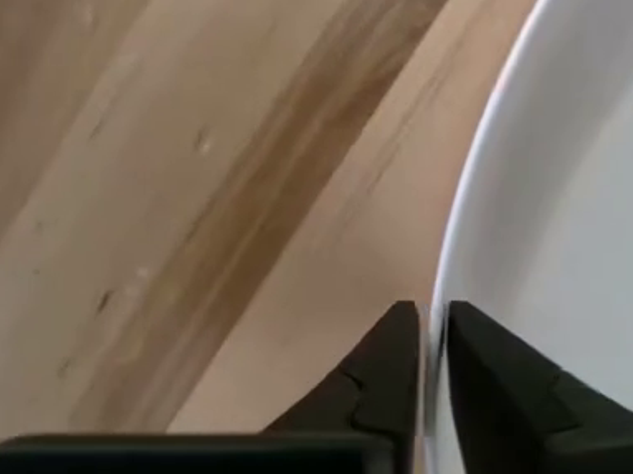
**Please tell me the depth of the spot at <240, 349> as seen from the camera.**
~0.118 m.

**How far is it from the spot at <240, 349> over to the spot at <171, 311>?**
~0.017 m.

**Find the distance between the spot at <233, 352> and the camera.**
~0.119 m.

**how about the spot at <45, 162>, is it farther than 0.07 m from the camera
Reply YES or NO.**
YES.

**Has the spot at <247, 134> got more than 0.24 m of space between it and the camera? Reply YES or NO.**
NO.

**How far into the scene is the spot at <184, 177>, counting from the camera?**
~0.108 m.

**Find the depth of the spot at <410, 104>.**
~0.110 m.

